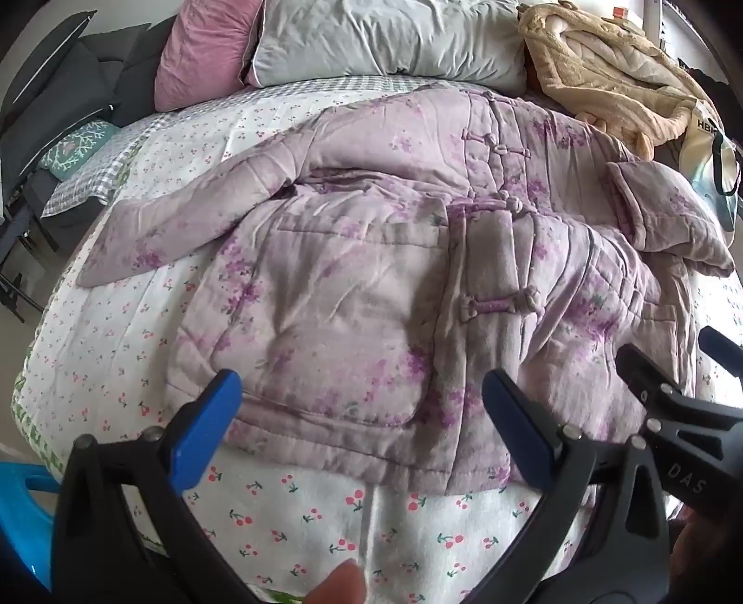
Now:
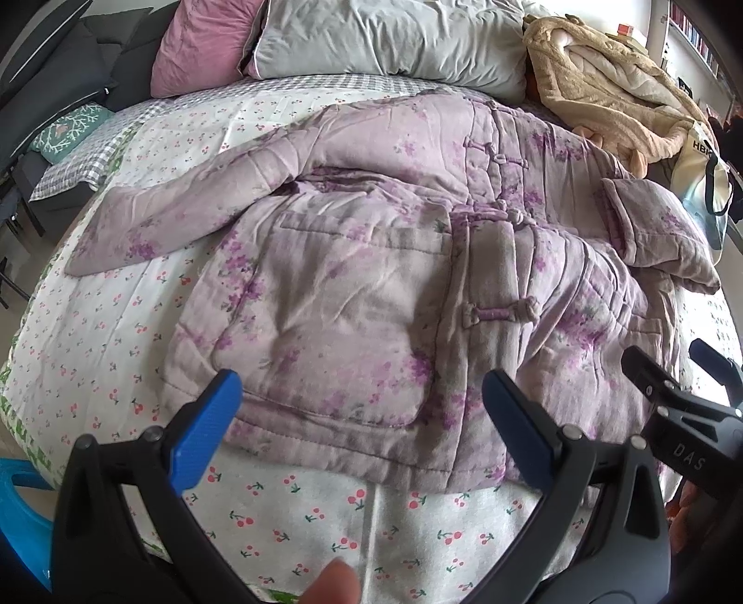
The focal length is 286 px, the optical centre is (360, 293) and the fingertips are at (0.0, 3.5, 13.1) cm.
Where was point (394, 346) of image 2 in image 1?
[390, 343]
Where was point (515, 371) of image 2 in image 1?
[517, 366]
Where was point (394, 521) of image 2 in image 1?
[393, 523]
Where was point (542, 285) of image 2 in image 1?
[544, 274]
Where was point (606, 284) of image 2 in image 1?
[614, 271]
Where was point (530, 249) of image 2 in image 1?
[529, 237]
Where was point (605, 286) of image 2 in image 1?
[614, 273]
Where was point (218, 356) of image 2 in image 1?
[218, 357]
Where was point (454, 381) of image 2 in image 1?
[452, 378]
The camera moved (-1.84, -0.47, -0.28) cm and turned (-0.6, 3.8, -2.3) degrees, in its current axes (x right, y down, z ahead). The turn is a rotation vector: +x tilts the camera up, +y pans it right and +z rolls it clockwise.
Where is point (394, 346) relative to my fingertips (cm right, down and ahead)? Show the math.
In image 1: (390, 343)
Lens distortion: small
With the camera's turn undone = (390, 343) rotated by (0.6, -3.8, 2.3) degrees = (369, 340)
Shift in x = 369 - 394 = -25 px
Pixels from centre = 369 - 360 = 9 px
Depth = (focal length * move right - pixels from centre * move ahead) / shift = (286 * (-1.84) - 9 * (-0.28)) / (-25) = (-526.24 - (-2.52)) / (-25) = -523.72 / (-25) = 20.9 cm
Right of the camera = (x - centre x) * depth / focal length = (394 - 360) * 20.9 / 286 = 2.5 cm
Down from the camera = (y - centre y) * depth / focal length = (346 - 293) * 20.9 / 286 = 3.9 cm
From the fingertips = (right, down, depth) - fingertips = (2.5, 3.9, 20.9) - (0.0, 3.5, 13.1) = (2.5, 0.4, 7.8) cm
Would the fingertips close on that exact spot? no
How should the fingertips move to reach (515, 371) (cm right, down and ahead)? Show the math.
In image 1: (517, 366)
Lens distortion: too large to triangulate
Estimated depth ~ 18.0 cm
Right of the camera ~ 11.2 cm
Down from the camera ~ 5.7 cm
From the fingertips = (right, down, depth) - fingertips = (11.2, 5.7, 18.0) - (0.0, 3.5, 13.1) = (11.2, 2.2, 4.9) cm
Would the fingertips close on that exact spot? no
